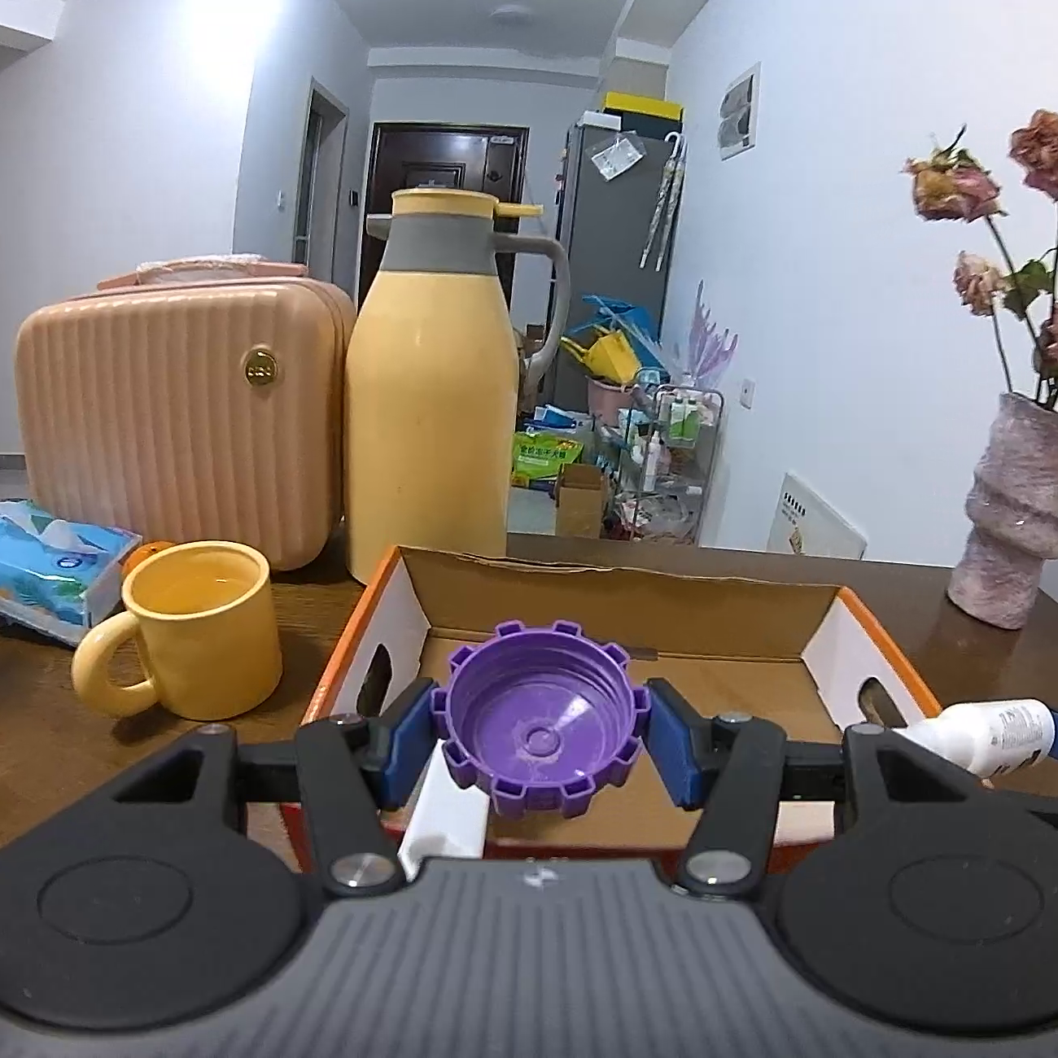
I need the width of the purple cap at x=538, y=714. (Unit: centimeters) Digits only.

5

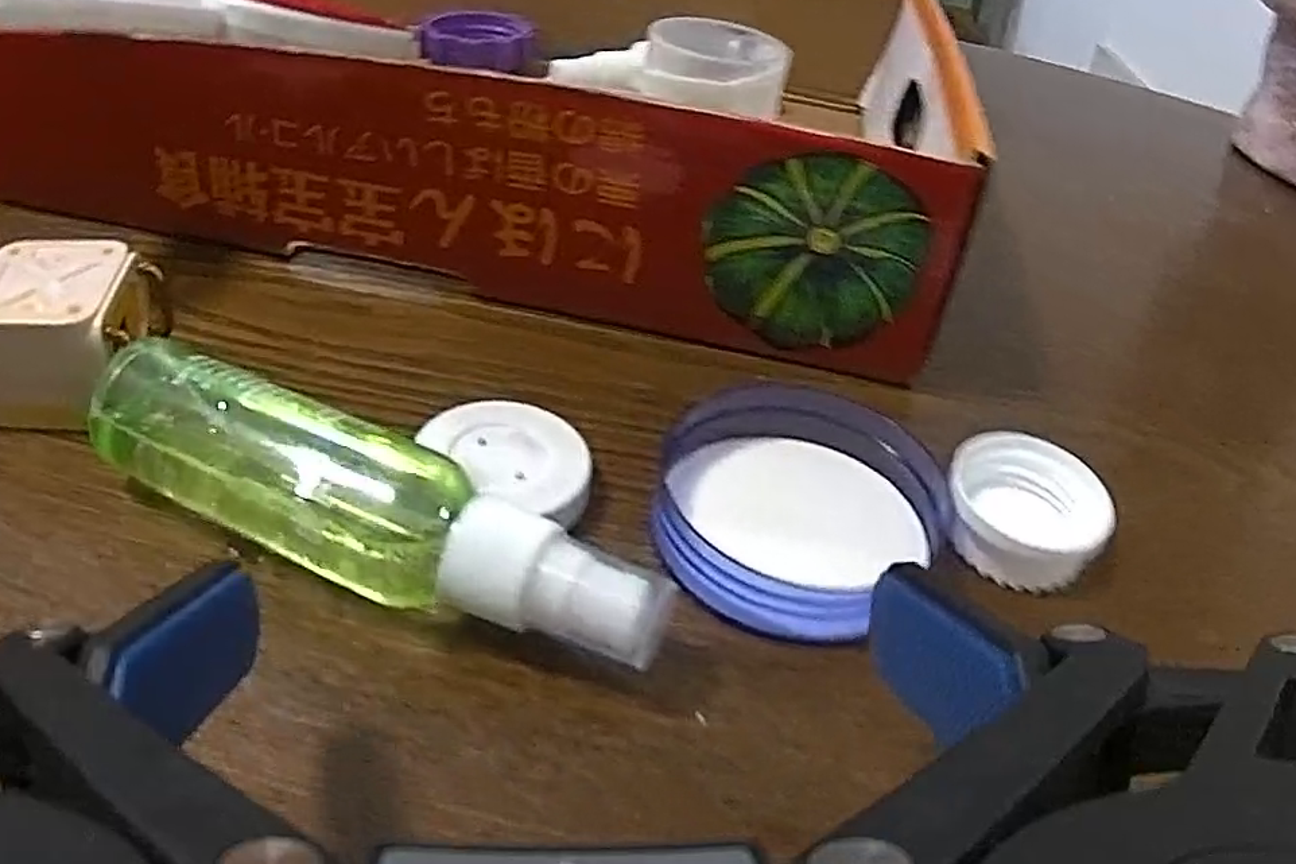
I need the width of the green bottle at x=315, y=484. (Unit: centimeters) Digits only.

3

